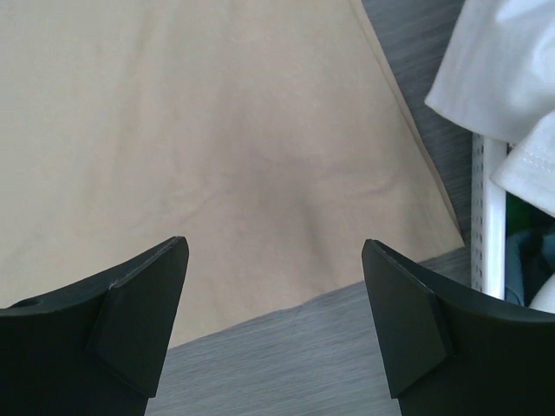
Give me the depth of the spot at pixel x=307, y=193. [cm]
~27.3 centimetres.
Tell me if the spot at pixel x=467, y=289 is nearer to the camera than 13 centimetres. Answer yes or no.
Yes.
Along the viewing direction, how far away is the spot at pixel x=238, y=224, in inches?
~11.2 inches.
